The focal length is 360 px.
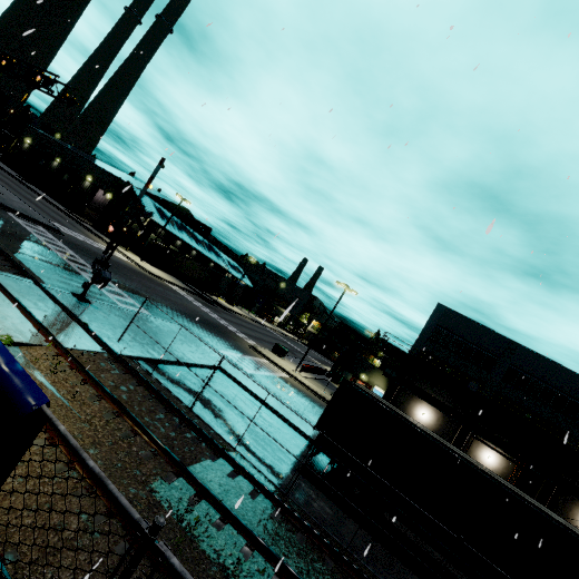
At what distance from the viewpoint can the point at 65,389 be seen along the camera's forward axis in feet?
28.9

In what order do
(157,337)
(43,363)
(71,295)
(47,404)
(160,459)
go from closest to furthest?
(47,404) < (160,459) < (43,363) < (71,295) < (157,337)

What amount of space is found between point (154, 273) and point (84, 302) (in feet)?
90.0

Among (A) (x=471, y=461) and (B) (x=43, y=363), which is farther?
(A) (x=471, y=461)

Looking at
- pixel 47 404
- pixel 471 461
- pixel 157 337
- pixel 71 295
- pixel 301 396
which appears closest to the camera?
pixel 47 404

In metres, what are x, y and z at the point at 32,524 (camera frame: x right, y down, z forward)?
(-3.61, 3.31, 5.04)

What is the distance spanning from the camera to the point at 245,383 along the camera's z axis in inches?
773

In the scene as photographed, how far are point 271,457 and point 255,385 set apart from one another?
6986mm

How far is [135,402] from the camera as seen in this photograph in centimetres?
1015

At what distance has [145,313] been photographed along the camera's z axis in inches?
813

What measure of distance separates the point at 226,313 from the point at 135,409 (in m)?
42.8

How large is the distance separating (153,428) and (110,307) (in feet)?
32.9

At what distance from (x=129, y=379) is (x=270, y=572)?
22.6 feet

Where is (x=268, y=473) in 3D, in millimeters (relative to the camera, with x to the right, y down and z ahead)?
(-669, 5834, 11477)

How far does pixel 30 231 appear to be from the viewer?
2419cm

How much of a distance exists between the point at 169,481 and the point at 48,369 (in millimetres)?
4432

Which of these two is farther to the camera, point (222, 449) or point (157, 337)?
point (157, 337)

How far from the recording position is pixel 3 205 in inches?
1005

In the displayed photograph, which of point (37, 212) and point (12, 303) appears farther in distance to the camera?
point (37, 212)

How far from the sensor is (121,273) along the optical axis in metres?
30.4

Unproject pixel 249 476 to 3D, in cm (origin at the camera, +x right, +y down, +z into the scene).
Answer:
(-109, 506, 983)

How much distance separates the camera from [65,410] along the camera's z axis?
8053 mm

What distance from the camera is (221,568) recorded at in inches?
260
